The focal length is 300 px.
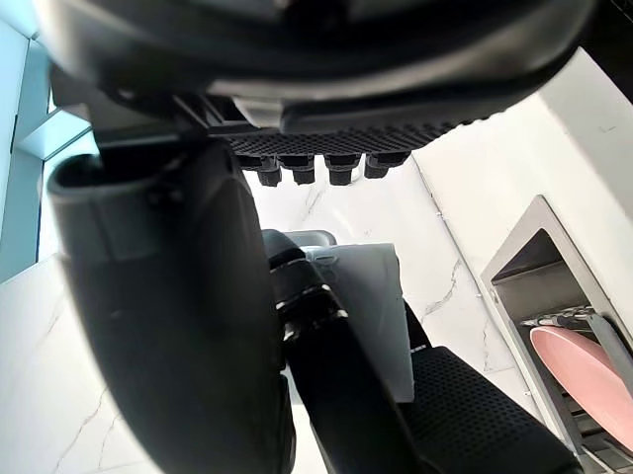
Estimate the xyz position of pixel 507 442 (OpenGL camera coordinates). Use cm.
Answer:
(6.9, -7.5, -11.0)

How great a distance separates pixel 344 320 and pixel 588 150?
181 millimetres

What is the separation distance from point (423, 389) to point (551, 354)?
383mm

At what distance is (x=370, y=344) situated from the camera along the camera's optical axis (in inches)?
4.78

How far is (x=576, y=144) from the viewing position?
172mm

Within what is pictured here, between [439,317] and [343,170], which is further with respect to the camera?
[439,317]

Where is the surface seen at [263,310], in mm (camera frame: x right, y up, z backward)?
(-13, -15, -65)

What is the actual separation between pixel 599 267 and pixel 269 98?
0.24m

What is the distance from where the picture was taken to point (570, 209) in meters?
0.20

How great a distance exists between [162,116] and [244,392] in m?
0.05

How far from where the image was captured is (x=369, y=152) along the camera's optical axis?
10.4 centimetres

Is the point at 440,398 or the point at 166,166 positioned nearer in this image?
the point at 166,166

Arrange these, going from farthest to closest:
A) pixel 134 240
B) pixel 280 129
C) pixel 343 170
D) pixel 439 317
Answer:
pixel 439 317 → pixel 343 170 → pixel 280 129 → pixel 134 240

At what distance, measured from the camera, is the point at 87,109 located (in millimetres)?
51

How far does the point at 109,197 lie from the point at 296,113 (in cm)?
3.7

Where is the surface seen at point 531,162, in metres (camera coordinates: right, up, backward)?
(0.160, 0.060, -0.227)

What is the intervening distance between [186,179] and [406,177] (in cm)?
77.7

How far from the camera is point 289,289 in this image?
100 mm

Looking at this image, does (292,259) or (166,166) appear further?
(292,259)

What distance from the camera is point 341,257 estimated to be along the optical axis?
133 mm

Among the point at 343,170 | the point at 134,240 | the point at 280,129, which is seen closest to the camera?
the point at 134,240

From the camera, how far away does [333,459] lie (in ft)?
0.26

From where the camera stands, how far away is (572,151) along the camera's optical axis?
175 mm
